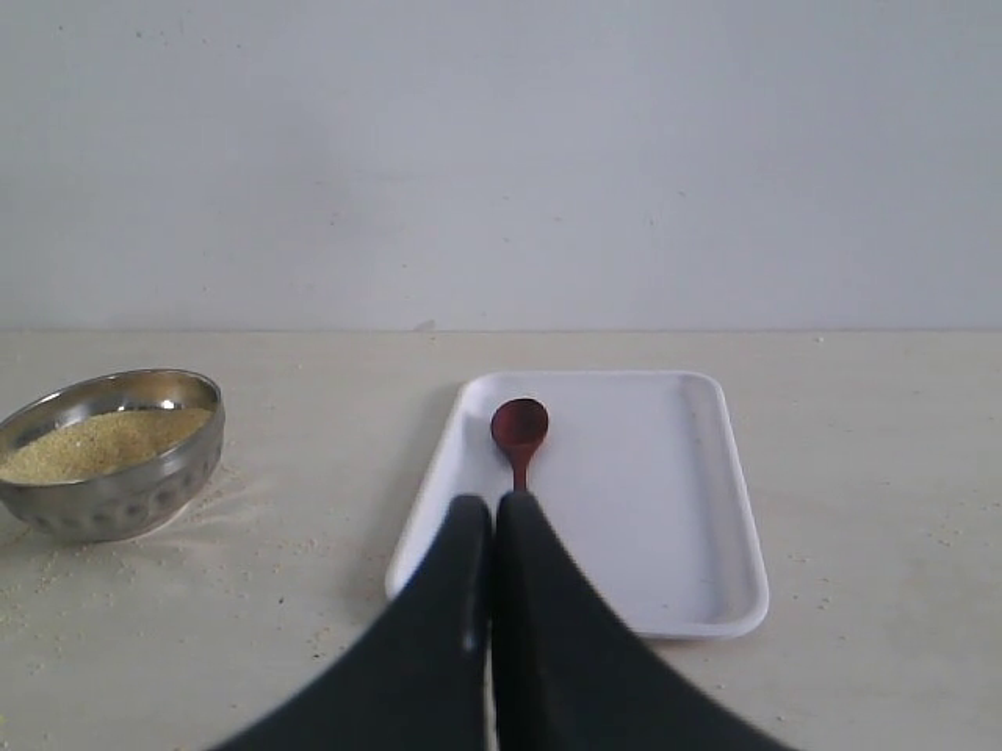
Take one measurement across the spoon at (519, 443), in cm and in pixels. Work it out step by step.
True size ≈ 3.3 cm
Edges: (492, 433), (536, 449)
Size in the image = √((536 − 492)² + (449 − 433)²) = 47 px
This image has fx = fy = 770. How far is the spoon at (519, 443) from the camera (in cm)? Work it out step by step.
Depth = focal length × true size ÷ size in the image = 770 × 3.3 ÷ 47 = 54.1 cm
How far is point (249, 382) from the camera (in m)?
0.664
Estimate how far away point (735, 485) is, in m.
0.465
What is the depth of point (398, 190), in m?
0.662
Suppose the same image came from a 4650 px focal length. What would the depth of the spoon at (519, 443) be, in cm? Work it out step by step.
Depth = focal length × true size ÷ size in the image = 4650 × 3.3 ÷ 47 = 326.5 cm
